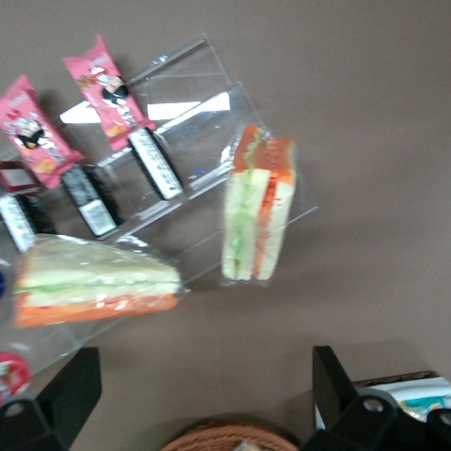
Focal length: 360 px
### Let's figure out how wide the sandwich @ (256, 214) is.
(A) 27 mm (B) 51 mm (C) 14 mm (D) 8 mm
B

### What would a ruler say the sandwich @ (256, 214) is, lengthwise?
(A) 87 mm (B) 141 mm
B

